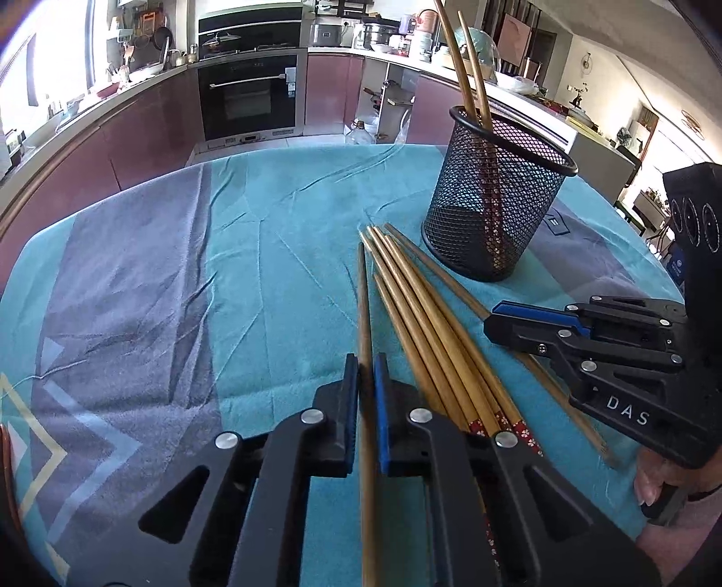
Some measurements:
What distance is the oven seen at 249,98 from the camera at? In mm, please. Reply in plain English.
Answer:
From the lens, the oven seen at 249,98 is about 1580 mm away.
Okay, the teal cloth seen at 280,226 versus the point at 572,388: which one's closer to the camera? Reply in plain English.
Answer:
Weighing the teal cloth seen at 280,226 against the point at 572,388 for camera distance, the nearer is the point at 572,388.
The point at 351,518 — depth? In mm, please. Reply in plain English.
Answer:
The camera's distance to the point at 351,518 comes out to 86 mm.
